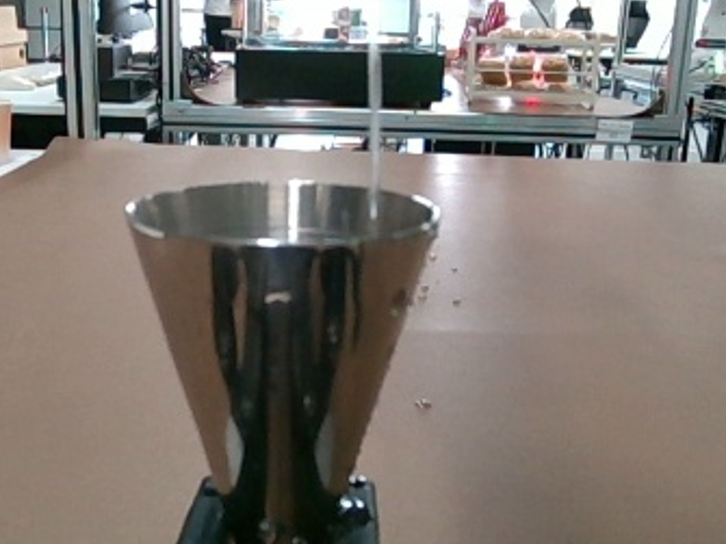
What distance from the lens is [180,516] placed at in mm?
368

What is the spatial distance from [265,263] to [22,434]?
372 mm

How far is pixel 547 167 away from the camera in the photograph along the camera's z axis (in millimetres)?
1237

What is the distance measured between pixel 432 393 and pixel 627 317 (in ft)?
0.702

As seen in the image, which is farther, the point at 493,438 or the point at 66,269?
the point at 66,269

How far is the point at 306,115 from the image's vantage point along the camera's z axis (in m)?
1.841

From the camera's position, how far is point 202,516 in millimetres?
154

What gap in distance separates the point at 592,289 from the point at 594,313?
63 millimetres

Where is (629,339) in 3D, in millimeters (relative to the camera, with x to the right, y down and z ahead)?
(188, 47, 599)

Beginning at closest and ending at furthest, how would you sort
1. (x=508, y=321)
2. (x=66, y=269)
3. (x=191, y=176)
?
(x=508, y=321), (x=66, y=269), (x=191, y=176)

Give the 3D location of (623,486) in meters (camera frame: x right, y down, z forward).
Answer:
(0.125, 0.103, 0.410)

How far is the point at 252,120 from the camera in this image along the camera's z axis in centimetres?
182.8

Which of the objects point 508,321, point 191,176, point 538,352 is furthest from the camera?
point 191,176

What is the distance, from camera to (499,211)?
95.0 centimetres

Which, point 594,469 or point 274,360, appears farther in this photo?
point 594,469

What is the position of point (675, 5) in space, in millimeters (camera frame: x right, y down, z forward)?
(702, -601, 1883)

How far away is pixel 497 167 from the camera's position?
1.223 metres

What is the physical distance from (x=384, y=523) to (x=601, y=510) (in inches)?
3.96

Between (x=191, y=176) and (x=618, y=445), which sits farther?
(x=191, y=176)

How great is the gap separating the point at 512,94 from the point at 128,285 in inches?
65.26

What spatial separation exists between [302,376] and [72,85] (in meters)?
1.260

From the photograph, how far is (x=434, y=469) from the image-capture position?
41.7cm

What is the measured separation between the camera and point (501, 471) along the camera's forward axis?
41.8cm
